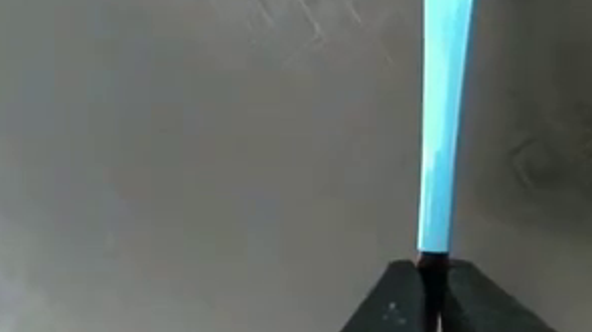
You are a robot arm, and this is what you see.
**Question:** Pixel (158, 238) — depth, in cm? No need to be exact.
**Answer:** 17 cm.

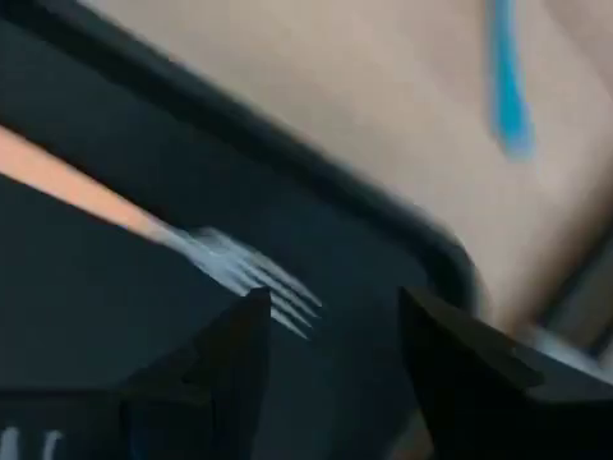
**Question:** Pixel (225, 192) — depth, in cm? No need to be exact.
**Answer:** 21 cm.

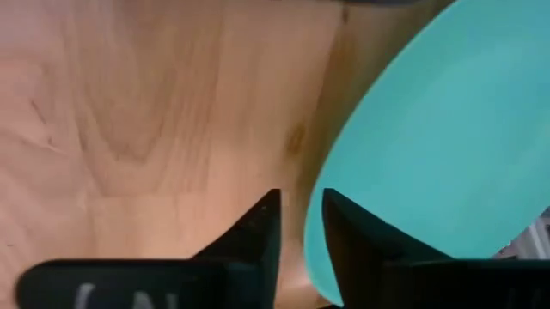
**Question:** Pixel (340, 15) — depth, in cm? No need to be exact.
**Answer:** 11 cm.

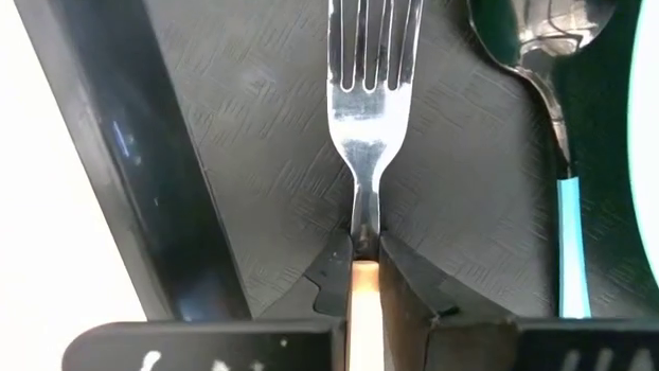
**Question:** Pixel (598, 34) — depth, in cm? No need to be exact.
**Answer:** 9 cm.

